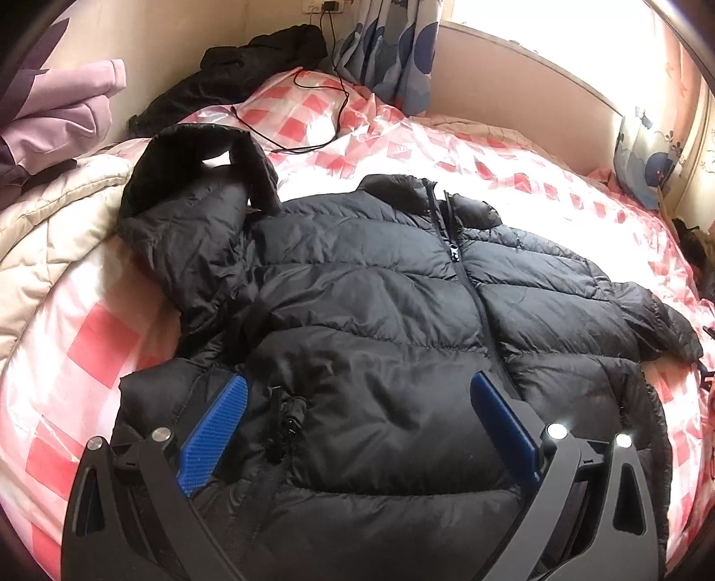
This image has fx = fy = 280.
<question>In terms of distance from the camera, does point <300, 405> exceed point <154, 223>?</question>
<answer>No</answer>
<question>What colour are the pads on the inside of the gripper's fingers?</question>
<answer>Blue</answer>
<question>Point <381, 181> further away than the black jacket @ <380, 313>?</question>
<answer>Yes</answer>
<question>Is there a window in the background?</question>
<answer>Yes</answer>
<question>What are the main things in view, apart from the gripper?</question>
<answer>Jackets, checked bedding, curtains, a cable and a window</answer>
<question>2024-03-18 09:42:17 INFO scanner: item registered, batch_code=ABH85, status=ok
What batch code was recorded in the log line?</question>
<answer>ABH85</answer>
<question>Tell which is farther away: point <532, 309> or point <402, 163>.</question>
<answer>Point <402, 163></answer>
